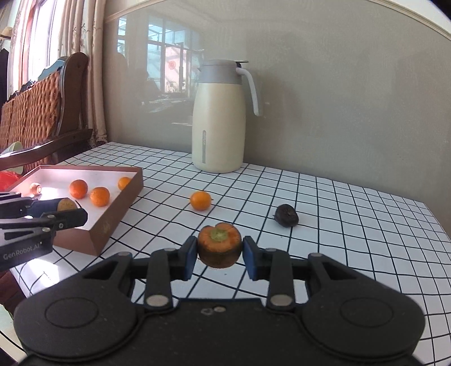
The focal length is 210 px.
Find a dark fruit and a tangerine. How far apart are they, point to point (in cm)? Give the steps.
Dark fruit: at (285, 216), depth: about 32.9 cm
Tangerine: at (99, 196), depth: about 34.5 cm
Difference in the image plane: about 33.3 cm
Depth difference = 34.5 - 32.9 = 1.6 cm
Straight-line distance = sqrt(difference in the image plane^2 + depth difference^2) = sqrt(33.3^2 + 1.6^2) = 33.3 cm
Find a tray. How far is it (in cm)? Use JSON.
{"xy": [90, 238], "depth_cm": 23.4}
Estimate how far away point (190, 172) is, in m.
0.522
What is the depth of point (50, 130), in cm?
60.9
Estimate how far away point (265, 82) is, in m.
0.504
